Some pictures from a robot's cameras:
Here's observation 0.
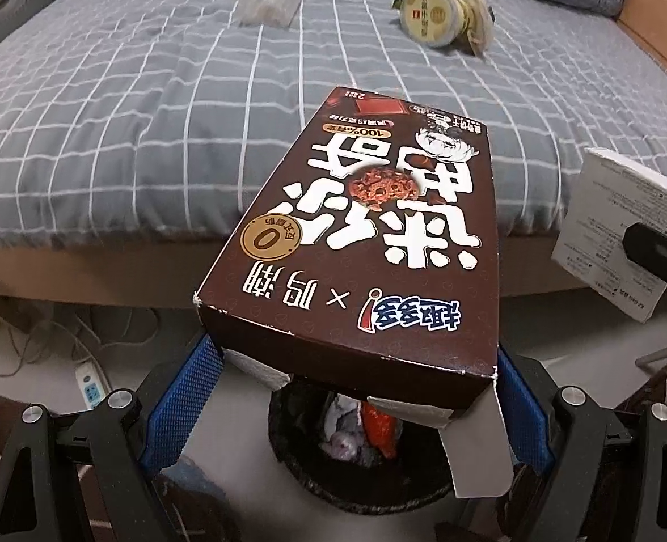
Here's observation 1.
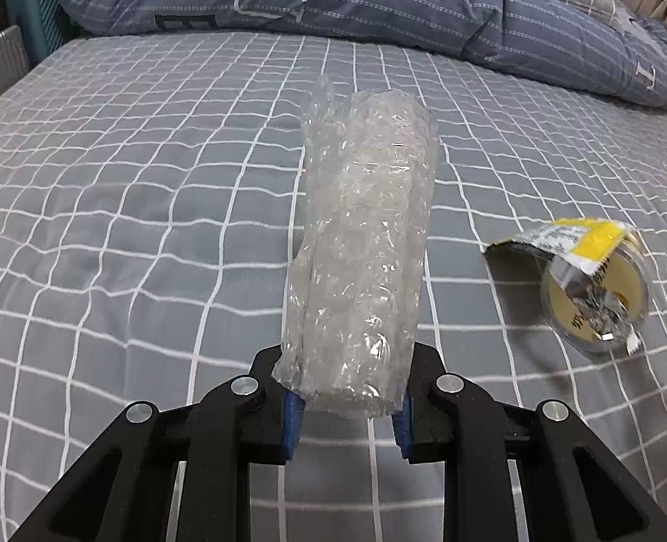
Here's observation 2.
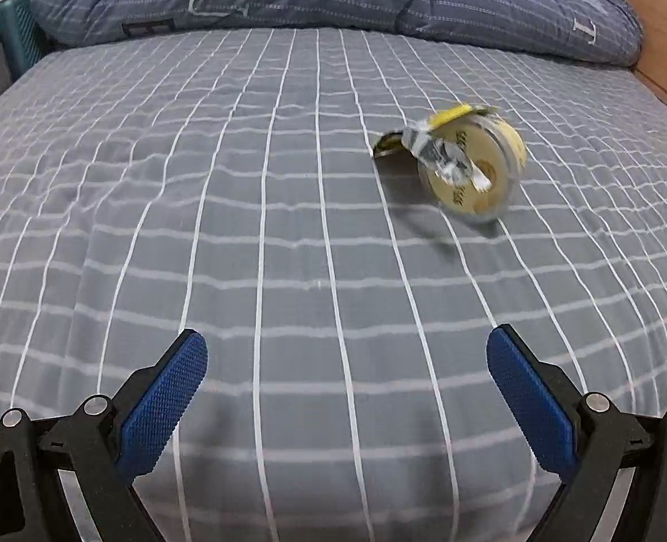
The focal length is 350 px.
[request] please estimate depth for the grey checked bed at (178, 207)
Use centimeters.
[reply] 25.6 centimetres
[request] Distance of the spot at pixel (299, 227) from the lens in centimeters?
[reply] 25.9 centimetres
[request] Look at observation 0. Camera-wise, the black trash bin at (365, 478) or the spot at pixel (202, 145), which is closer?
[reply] the spot at pixel (202, 145)
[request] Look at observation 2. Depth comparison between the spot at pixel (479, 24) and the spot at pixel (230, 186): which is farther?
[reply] the spot at pixel (479, 24)
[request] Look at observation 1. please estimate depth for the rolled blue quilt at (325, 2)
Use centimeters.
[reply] 51.1 centimetres
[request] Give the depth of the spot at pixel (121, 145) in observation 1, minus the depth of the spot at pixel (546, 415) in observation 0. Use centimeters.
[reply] 24.0 centimetres
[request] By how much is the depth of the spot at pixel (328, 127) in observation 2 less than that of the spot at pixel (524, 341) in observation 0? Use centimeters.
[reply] 39.6 centimetres
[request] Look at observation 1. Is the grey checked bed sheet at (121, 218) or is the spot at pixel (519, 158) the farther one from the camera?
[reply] the spot at pixel (519, 158)
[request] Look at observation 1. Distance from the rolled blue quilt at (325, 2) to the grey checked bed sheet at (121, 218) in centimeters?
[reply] 55.6 centimetres
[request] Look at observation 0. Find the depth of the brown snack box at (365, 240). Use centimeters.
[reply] 11.3 centimetres
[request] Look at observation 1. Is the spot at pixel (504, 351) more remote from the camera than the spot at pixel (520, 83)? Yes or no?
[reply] no
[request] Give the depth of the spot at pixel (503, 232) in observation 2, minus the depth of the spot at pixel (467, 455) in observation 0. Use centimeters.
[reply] 16.7 centimetres
